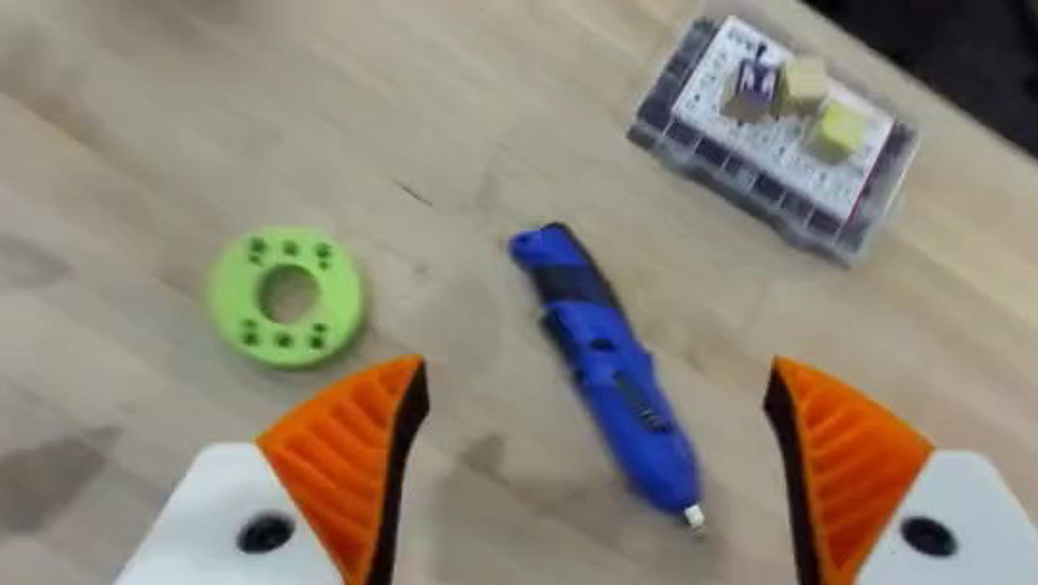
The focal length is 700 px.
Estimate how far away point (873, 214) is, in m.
0.521
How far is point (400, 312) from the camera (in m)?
0.470
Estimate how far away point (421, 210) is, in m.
0.483
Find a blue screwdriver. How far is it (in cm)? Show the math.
Position in the image: (606, 356)
Edge pixels: (534, 229), (701, 530)
Apparent span = sqrt((701 - 534)^2 + (530 - 229)^2) = 344 px
True span: about 23.1 cm
Depth = focal length * true span / apparent span = 700 * 23.1 / 344 = 47.0 cm
